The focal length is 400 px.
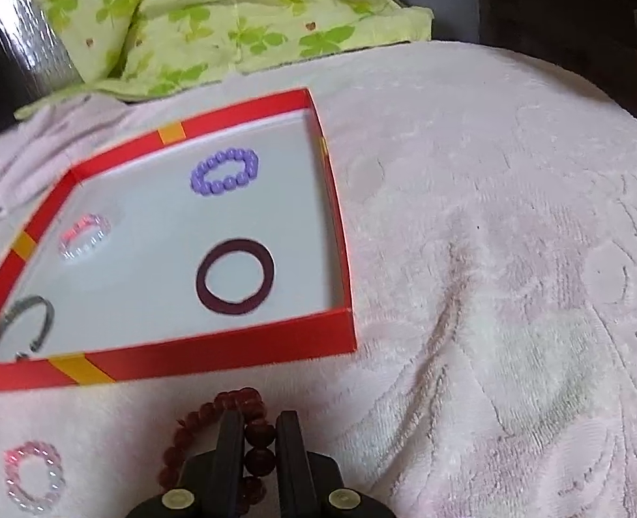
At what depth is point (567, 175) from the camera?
10.13 inches

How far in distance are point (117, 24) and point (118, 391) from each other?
32.87 inches

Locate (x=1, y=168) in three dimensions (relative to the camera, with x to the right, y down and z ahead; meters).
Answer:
(-0.473, -0.162, 0.465)

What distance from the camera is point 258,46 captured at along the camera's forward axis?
2.158 feet

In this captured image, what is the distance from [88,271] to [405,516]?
25.8 cm

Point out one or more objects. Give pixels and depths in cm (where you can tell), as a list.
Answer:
- pink-and-white bead bracelet (83, 235)
- purple bead bracelet (224, 172)
- dark red bead bracelet (228, 405)
- shallow red box (182, 356): 16.8 cm
- pink bead bracelet (34, 476)
- dark maroon bangle (235, 276)

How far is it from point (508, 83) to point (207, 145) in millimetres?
341

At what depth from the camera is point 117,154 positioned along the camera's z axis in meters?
0.369

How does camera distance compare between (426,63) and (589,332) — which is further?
(426,63)

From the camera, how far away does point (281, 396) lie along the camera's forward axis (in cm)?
16.4

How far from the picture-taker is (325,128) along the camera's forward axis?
0.349m

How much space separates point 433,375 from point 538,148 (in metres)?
0.237

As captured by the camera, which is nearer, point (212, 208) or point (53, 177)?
point (212, 208)

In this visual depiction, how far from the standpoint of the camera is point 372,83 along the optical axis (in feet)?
1.420

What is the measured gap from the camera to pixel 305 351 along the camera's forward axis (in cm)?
17.1

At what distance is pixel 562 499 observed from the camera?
0.361 ft

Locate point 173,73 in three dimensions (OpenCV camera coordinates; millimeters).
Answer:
(-248, -349, 645)

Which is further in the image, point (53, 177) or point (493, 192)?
point (53, 177)
